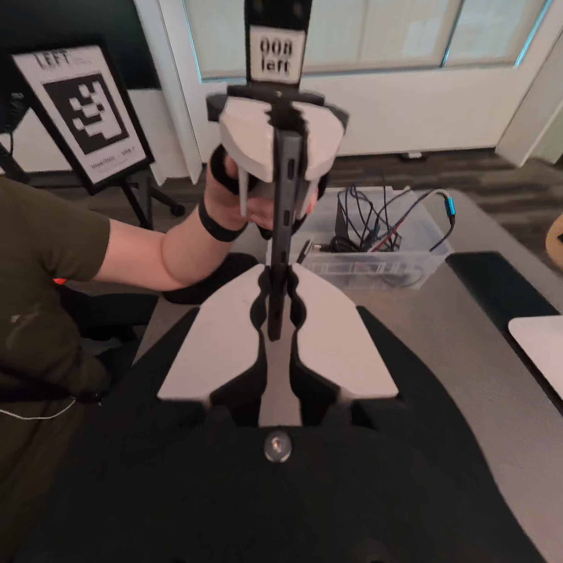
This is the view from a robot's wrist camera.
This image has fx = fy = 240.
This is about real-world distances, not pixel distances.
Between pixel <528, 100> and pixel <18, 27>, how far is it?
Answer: I'd say 3.80 m.
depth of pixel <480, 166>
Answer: I'd say 2.48 m.
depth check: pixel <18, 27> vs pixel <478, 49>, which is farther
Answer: Pixel <478, 49>, by depth.
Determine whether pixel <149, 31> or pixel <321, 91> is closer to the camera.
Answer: Pretty sure it's pixel <149, 31>.
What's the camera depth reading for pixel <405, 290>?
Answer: That's 0.44 m.
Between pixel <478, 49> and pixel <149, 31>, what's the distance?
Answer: Roughly 2.81 m in a straight line.
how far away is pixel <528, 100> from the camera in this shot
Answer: Depth: 2.33 m.
